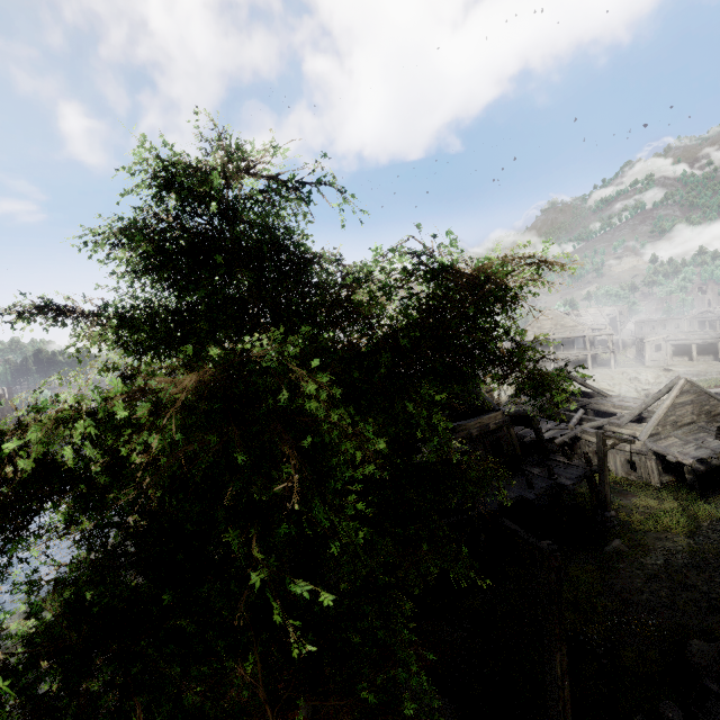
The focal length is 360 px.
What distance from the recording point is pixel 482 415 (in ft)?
61.2

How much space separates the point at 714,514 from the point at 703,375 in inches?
1275

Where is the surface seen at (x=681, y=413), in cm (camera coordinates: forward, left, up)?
(2270, -2026, -337)

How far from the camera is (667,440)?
21.8 meters

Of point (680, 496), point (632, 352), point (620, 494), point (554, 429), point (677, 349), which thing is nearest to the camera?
point (680, 496)

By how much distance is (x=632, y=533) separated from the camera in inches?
629

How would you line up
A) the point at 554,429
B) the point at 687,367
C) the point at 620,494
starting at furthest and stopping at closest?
the point at 687,367
the point at 554,429
the point at 620,494

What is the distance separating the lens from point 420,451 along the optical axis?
909 centimetres

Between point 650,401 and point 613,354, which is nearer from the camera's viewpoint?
point 650,401

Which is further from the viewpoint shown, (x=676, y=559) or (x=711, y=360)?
(x=711, y=360)

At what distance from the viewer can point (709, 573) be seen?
1228cm

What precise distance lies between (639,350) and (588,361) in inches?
383

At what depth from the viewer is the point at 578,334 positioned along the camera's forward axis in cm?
4772

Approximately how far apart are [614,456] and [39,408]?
2904cm

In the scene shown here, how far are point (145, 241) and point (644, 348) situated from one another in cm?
5645

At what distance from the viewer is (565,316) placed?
5044 centimetres

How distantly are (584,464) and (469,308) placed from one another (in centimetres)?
1742

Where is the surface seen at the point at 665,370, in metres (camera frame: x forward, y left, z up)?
(42.34, -35.93, -1.26)

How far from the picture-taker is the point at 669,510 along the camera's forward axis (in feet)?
52.9

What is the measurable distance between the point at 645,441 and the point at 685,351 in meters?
33.0

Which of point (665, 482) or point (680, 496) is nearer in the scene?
point (680, 496)

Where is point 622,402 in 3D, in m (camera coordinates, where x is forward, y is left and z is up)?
(30.67, -22.38, -3.59)

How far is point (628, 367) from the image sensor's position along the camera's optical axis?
150 feet
